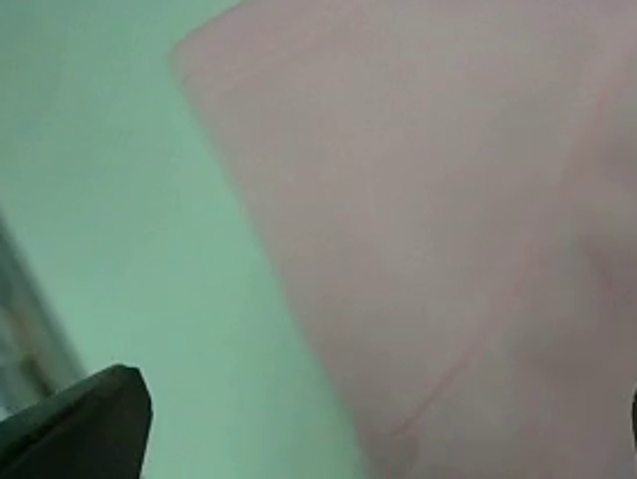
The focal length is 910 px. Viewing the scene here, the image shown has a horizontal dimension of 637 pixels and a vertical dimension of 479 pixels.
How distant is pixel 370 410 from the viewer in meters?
0.248

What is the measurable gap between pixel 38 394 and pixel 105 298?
0.151 ft

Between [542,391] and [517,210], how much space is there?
46 millimetres

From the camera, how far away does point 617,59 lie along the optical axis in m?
0.208

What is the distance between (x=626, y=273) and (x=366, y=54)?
0.091 meters

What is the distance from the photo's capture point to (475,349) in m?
0.231

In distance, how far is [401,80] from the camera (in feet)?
0.793

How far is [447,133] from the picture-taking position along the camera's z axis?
0.769 feet

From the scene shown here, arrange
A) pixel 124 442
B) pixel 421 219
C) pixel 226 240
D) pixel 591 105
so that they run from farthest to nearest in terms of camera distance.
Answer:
pixel 226 240, pixel 421 219, pixel 591 105, pixel 124 442

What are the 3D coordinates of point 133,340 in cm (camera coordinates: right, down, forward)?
(-5.8, 3.2, 29.6)

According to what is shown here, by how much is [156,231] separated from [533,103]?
127 mm

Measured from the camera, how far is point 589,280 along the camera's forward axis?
0.698 feet

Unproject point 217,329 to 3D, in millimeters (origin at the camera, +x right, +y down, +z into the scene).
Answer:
(-30, 27, 278)

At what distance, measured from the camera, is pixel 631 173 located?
206 mm

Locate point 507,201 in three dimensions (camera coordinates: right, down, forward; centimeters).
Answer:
(4.8, -1.0, 22.5)

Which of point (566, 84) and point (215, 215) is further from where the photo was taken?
point (215, 215)

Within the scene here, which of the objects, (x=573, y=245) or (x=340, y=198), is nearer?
(x=573, y=245)

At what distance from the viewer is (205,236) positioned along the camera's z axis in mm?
279

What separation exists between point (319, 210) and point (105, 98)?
0.088 m

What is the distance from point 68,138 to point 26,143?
0.020 meters

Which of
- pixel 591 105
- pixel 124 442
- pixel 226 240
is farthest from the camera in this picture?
pixel 226 240

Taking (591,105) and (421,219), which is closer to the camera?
(591,105)

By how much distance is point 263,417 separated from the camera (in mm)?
269
